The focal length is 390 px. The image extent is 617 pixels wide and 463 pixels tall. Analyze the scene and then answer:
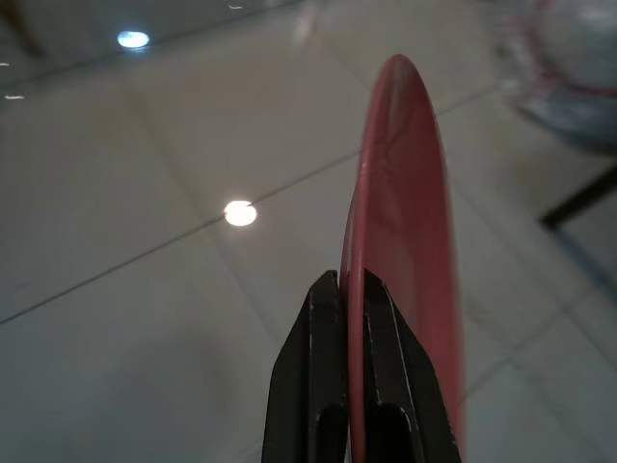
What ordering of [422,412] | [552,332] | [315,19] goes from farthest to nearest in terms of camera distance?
[315,19], [552,332], [422,412]

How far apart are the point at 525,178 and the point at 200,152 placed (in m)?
0.812

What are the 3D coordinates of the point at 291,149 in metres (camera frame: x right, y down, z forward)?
(-0.044, -0.197, 0.943)

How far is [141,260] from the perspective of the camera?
81.1cm

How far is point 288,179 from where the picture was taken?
905mm

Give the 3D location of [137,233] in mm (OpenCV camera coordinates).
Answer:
(-367, 4, 832)

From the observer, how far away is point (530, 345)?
81.6cm

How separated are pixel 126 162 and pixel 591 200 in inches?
40.08

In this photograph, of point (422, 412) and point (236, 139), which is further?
point (236, 139)

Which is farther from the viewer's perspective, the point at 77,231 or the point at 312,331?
the point at 77,231

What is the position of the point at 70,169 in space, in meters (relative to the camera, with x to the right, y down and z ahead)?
(-0.537, -0.141, 0.874)

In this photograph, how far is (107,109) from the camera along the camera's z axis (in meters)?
0.941

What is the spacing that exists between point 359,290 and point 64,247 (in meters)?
0.914

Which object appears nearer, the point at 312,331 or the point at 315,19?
the point at 312,331

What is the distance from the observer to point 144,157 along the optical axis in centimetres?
89.7

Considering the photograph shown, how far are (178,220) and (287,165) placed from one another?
277 mm

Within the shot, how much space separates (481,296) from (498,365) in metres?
0.141

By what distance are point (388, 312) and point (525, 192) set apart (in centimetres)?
103.4

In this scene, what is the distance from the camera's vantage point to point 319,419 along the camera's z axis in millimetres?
63

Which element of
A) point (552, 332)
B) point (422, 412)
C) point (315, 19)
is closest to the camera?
point (422, 412)

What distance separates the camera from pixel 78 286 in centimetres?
80.1

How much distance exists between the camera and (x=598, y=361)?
822mm

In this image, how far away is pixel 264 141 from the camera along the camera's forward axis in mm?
947
